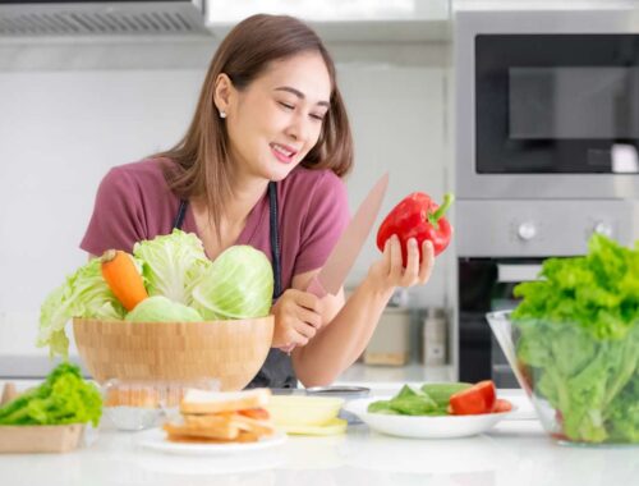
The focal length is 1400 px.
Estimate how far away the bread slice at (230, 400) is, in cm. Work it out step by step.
Edge pixels: (180, 402), (269, 400)
Real span ≈ 9.1 cm
Apparent span = √((269 − 180)² + (402 − 400)²) = 89 px
Depth = focal length × real span / apparent span = 1400 × 9.1 / 89 = 143.1 cm
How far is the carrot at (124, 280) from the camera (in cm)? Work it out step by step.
Edge pixels: (108, 251), (135, 306)
Real span ≈ 7.4 cm
Apparent span = √((135 − 108)² + (306 − 251)²) = 61 px
Depth = focal length × real span / apparent span = 1400 × 7.4 / 61 = 169.8 cm
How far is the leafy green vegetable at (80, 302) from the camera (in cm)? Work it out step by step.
Edge pixels: (36, 344), (110, 290)
Real span ≈ 11.3 cm
Apparent span = √((110 − 36)² + (344 − 290)²) = 92 px
Depth = focal length × real span / apparent span = 1400 × 11.3 / 92 = 172.0 cm
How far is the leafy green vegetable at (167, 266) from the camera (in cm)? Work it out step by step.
Edge pixels: (161, 235), (189, 304)
Real span ≈ 9.3 cm
Apparent span = √((189 − 161)² + (304 − 235)²) = 74 px
Depth = focal length × real span / apparent span = 1400 × 9.3 / 74 = 175.9 cm
